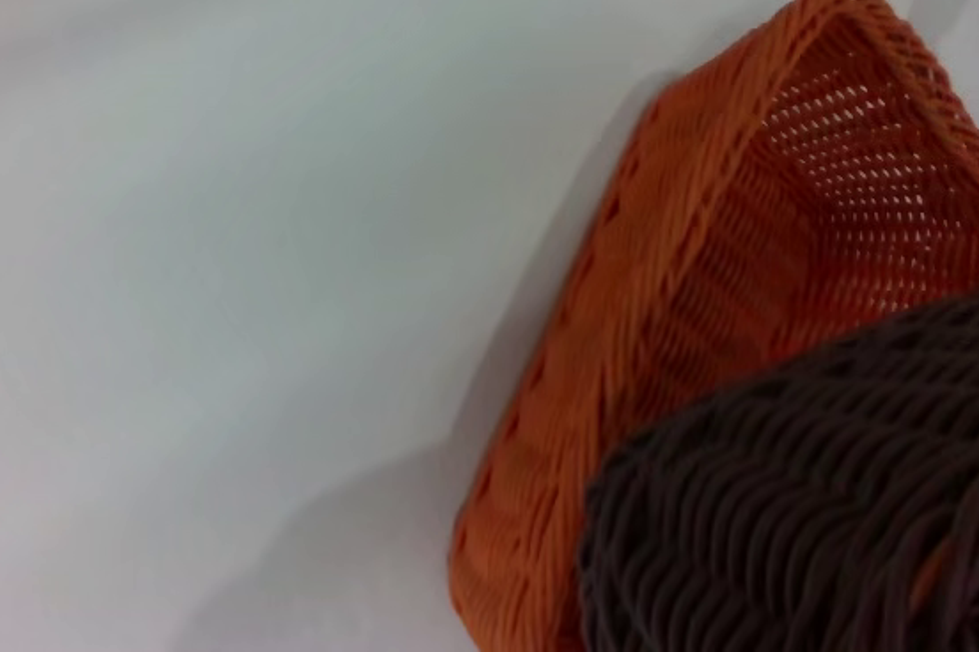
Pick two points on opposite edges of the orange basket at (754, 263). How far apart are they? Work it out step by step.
True span ≈ 25.7 cm
Edges: (457, 517), (947, 81)
Span in the image = √((947 - 457)² + (517 - 81)²) = 656 px
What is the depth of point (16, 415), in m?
0.305
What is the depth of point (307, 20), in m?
0.353
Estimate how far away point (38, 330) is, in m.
0.307
